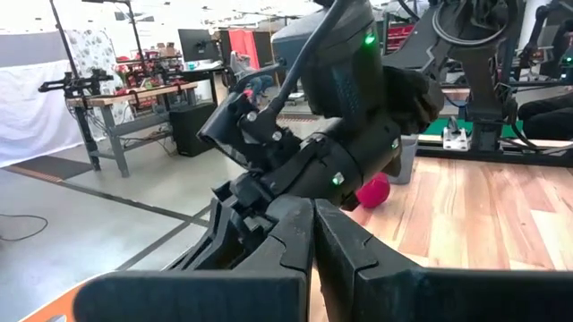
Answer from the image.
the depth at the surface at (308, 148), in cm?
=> 19.7 centimeters.
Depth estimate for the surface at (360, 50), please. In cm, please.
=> 17.5 centimeters.
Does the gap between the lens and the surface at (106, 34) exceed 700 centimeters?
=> No.
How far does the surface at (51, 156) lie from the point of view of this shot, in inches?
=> 169.3 inches.
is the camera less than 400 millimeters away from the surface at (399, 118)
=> Yes.
